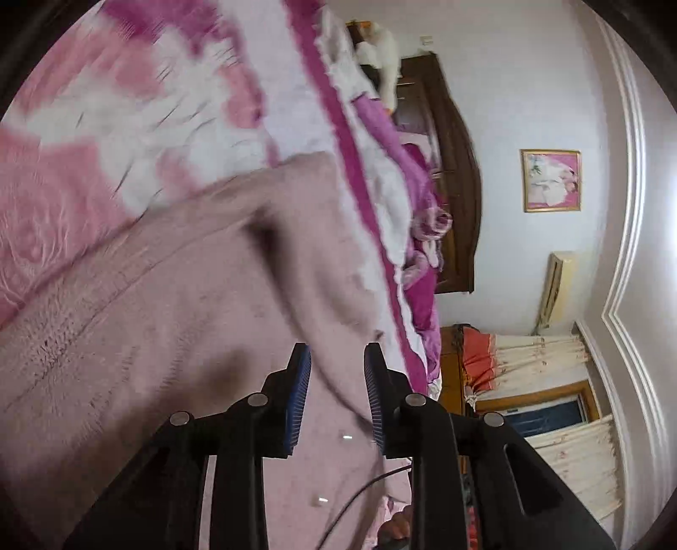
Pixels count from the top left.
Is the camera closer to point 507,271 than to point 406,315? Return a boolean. False
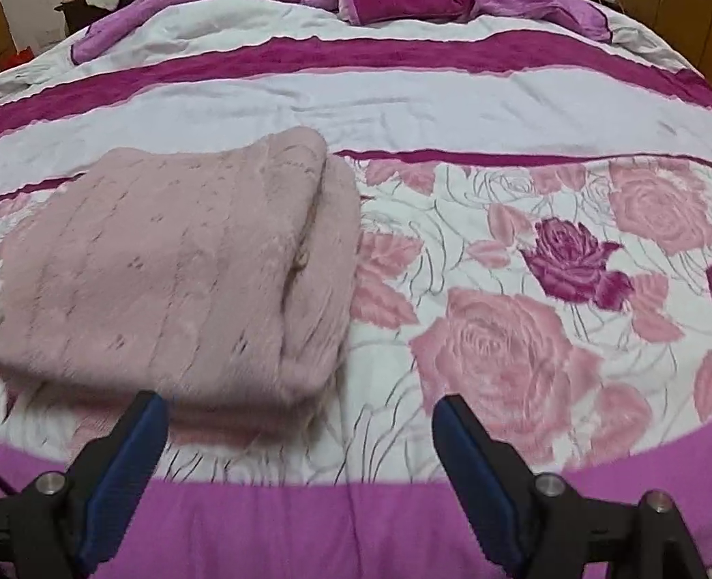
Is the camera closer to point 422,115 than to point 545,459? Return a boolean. False
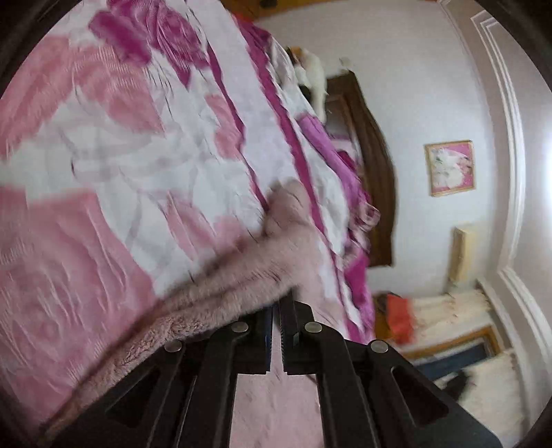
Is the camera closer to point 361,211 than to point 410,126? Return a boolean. True
